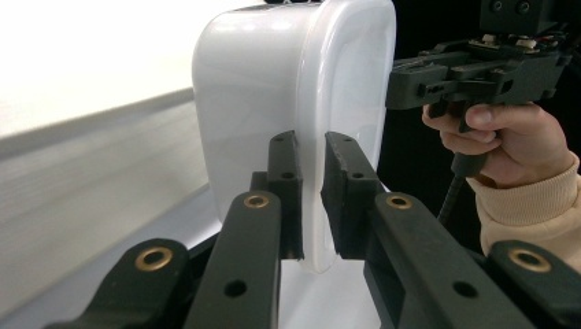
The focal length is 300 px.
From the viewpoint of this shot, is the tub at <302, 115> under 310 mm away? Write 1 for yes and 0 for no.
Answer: 1
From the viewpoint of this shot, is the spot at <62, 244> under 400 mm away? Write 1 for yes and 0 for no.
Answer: 1
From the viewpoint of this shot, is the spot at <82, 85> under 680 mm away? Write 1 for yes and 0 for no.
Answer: 1
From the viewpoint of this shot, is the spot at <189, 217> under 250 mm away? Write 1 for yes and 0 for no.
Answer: 0
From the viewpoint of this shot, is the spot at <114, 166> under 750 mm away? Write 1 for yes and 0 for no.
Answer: 1
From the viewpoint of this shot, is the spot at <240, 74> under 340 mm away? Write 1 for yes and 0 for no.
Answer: 1
